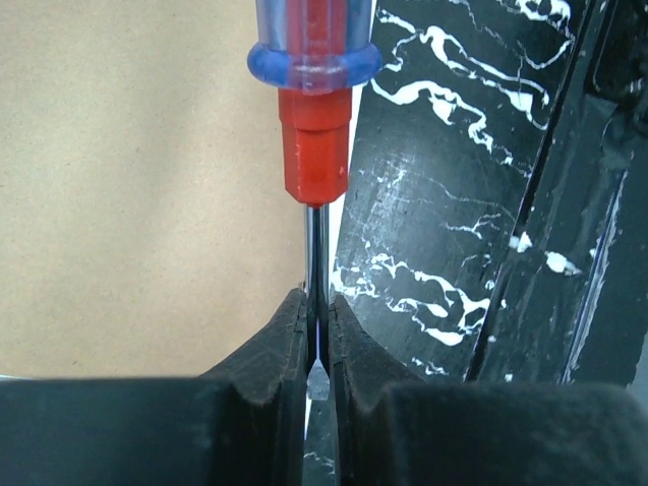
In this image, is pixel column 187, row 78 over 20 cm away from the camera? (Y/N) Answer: Y.
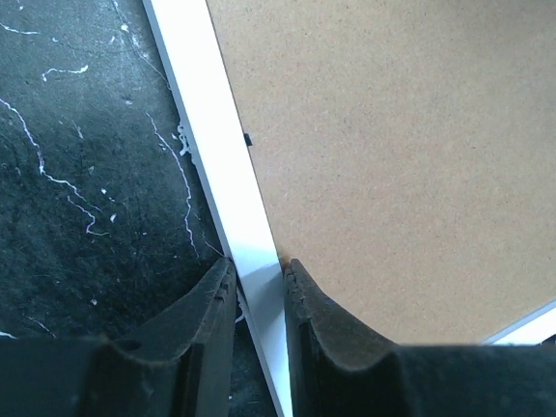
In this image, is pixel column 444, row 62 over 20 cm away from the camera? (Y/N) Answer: N.
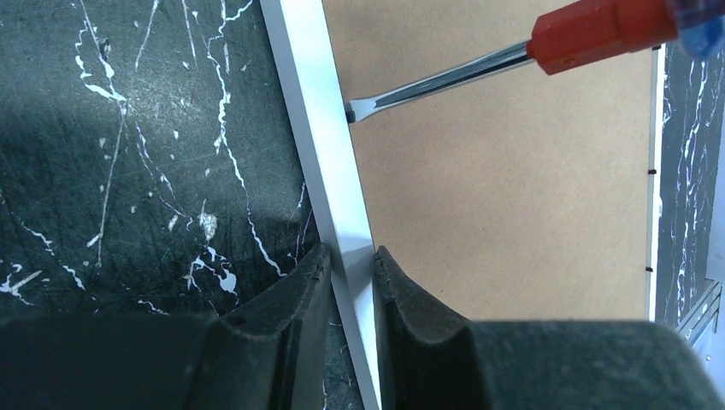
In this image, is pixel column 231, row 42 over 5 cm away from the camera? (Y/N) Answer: Y.
